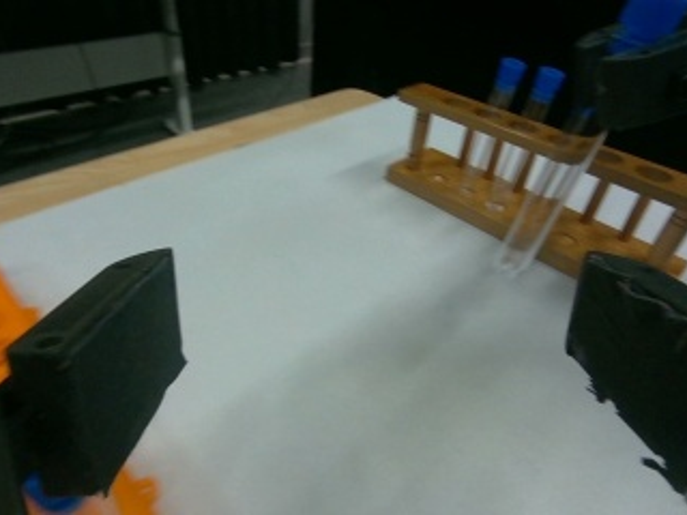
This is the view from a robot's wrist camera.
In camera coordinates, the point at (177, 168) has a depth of 0.428m.
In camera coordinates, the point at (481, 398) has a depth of 0.259m.
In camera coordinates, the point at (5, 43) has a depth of 1.491m.
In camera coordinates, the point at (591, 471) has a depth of 0.231m.
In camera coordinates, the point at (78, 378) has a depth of 0.065m.
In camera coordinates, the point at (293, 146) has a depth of 0.482m.
